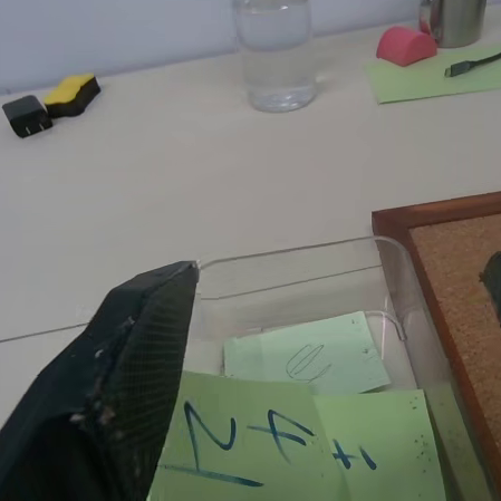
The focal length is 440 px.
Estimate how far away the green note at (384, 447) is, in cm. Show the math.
Actual size ≈ 4.1 cm
Edge pixels: (332, 451), (434, 445)
Size in pixels = sqrt((434 - 332)^2 + (451 - 445)^2) = 102 px
Depth = focal length * actual size / size in pixels = 440 * 4.1 / 102 = 17.7 cm
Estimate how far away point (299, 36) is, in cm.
39.1
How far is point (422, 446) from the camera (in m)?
0.177
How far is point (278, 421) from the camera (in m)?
0.180
